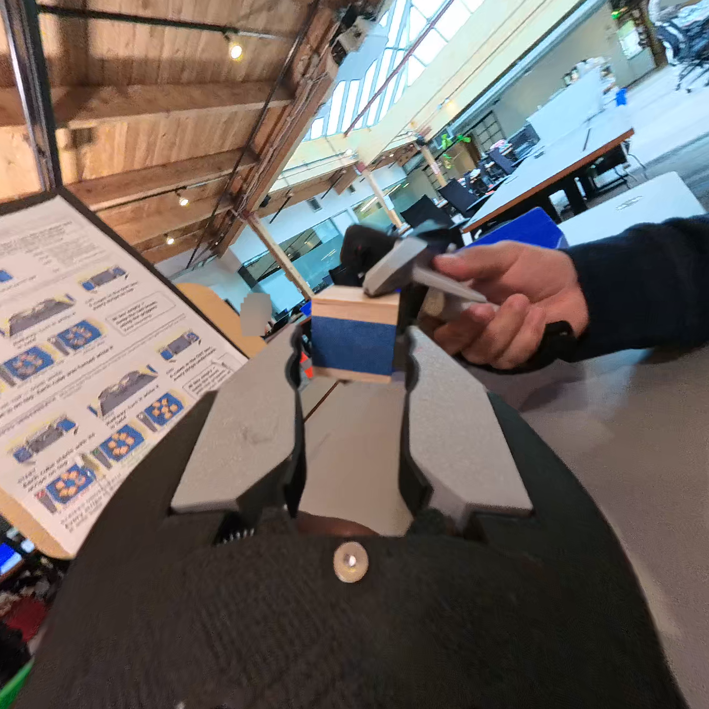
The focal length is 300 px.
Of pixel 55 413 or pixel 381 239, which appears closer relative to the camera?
pixel 381 239

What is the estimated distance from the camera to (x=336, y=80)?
3.303 meters

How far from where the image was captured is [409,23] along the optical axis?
4.806m

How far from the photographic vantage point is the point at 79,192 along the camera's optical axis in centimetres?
339.5

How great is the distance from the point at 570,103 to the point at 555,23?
12.652 ft

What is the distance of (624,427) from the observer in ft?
0.684

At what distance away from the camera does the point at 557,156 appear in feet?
6.016

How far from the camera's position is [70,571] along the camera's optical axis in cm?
5.1

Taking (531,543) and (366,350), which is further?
(366,350)

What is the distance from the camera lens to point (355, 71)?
340.1 centimetres

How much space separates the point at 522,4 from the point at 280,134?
422.6cm

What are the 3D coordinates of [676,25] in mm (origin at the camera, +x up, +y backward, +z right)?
(4331, -3918, 4239)

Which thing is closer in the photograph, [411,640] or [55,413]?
[411,640]

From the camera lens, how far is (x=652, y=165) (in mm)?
2735

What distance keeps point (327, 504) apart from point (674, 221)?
0.389 meters

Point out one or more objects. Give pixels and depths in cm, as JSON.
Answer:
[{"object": "sleeve", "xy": [647, 284], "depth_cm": 20.2}, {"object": "instruction sheet", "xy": [76, 345], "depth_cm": 38.7}, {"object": "table", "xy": [613, 441], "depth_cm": 20.5}, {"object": "cube", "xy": [353, 339], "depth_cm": 13.3}]

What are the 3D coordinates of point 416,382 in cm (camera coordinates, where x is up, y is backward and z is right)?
(-0.9, -9.8, 2.0)

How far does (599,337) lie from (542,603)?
0.232 m
